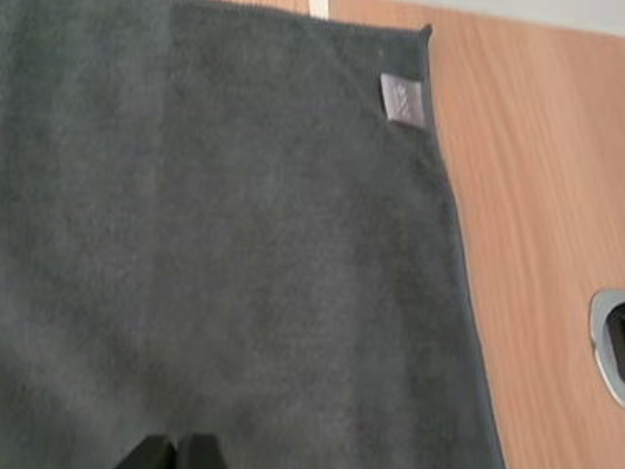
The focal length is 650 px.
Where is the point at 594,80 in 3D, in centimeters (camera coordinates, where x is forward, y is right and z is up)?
(46.3, 19.1, 10.4)

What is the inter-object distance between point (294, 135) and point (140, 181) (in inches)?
3.64

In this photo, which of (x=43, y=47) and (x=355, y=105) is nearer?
(x=43, y=47)

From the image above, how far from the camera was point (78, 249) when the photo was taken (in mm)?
294

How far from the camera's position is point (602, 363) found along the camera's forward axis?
14.24 inches

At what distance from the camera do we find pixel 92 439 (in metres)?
0.259

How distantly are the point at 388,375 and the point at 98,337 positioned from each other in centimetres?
14.1

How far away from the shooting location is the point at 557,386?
0.346 metres

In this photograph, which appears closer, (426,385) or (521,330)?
(426,385)

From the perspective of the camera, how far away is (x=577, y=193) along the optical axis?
0.414 meters

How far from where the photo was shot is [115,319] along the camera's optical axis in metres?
0.285

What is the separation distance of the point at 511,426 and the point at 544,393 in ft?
0.096

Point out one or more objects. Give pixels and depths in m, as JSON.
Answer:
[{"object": "small grey label", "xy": [403, 100], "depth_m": 0.402}]

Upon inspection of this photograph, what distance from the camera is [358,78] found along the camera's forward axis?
39.8 centimetres

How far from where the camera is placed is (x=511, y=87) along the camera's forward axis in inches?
17.22

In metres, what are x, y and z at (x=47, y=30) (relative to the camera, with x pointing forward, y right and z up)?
(0.343, -0.143, 0.110)

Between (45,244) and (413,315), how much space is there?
7.35 inches

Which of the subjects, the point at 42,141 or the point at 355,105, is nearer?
the point at 42,141
